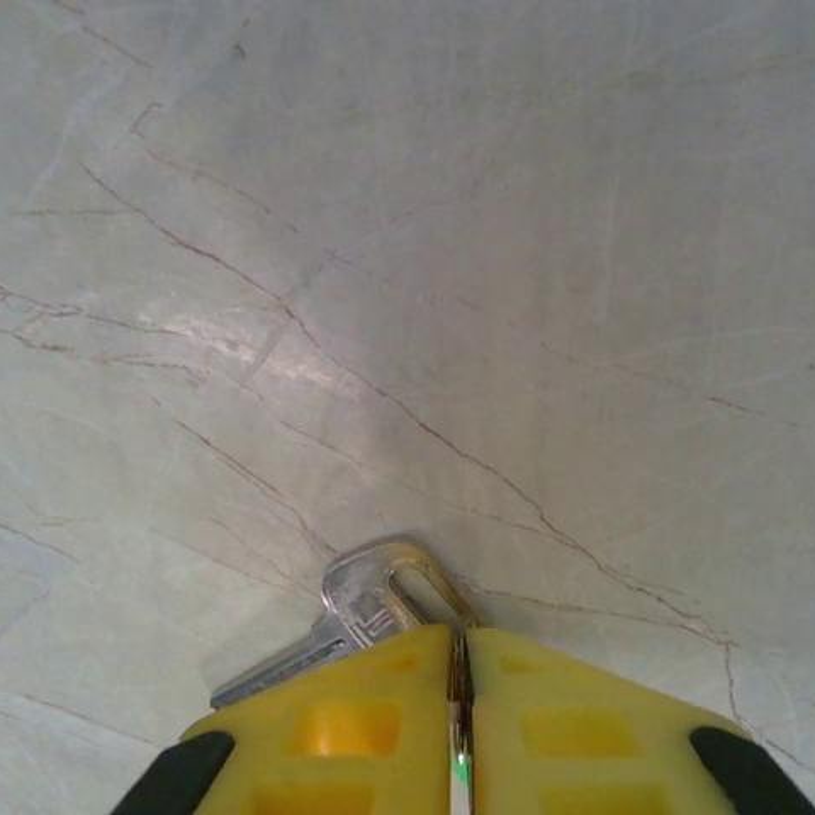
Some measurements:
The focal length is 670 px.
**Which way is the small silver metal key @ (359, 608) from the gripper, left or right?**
Left, judging by the image.

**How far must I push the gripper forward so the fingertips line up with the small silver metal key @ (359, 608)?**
9 mm ahead.

